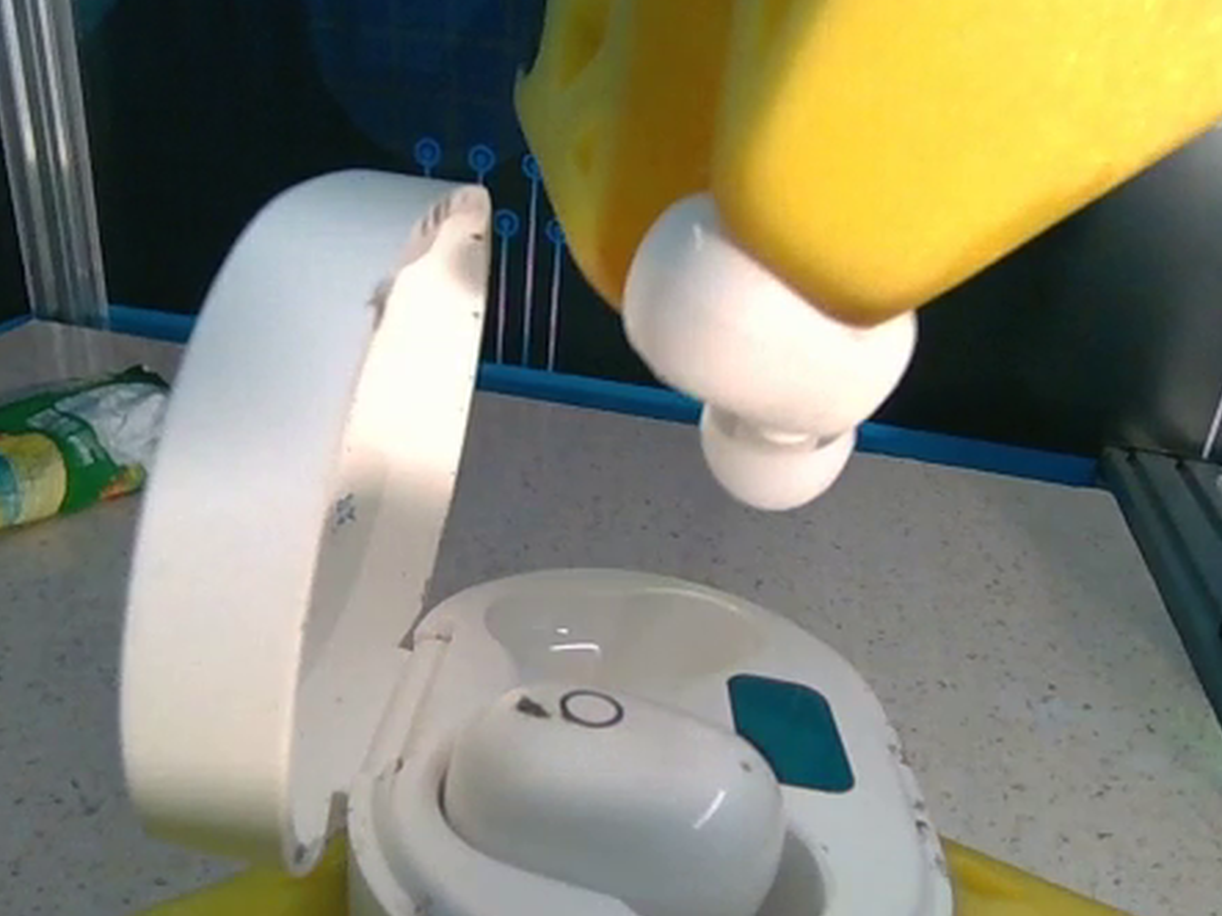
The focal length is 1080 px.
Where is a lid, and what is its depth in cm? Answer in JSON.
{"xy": [296, 495], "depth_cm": 5.0}
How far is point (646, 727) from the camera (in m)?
0.07
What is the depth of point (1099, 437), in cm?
68.3
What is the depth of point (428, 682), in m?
0.08
